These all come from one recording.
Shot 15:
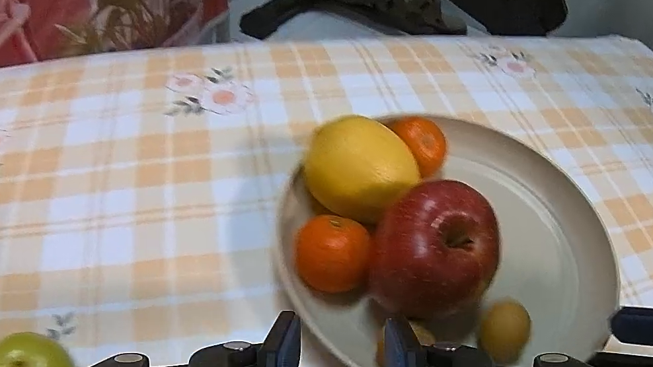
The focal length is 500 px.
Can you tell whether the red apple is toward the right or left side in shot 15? right
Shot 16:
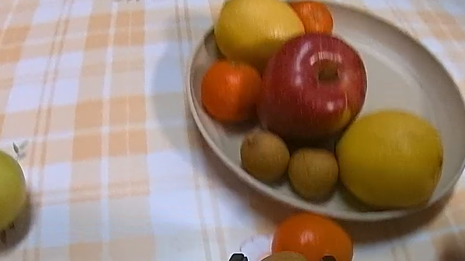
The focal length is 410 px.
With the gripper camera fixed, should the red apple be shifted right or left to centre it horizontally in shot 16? left
